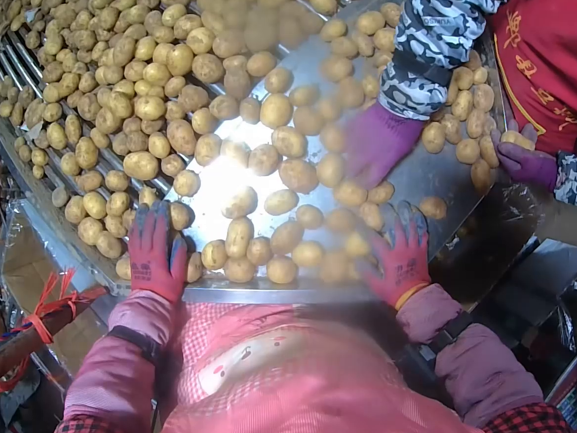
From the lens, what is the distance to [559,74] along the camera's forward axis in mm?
234

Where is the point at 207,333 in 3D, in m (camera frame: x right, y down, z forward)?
(-0.137, 0.187, 0.460)

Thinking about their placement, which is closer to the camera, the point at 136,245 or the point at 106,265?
the point at 136,245

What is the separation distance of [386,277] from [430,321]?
3.79 inches

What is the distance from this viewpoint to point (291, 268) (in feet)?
1.60

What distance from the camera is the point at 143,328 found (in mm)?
359

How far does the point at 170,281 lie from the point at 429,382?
406 mm

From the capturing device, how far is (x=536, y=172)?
0.37 m

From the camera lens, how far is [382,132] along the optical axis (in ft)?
1.28

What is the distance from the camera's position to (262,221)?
501 mm

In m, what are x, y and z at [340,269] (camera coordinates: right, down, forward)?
(0.083, 0.085, 0.484)

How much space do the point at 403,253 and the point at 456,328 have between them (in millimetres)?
138

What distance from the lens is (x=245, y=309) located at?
51.1cm

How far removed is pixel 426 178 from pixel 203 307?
17.68 inches

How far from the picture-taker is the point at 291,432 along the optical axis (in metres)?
0.14

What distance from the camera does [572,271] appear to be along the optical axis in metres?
0.65

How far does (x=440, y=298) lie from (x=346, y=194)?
0.22 m

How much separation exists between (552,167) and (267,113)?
1.519 ft

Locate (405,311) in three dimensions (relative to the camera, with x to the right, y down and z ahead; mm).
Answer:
(170, 140, 408)
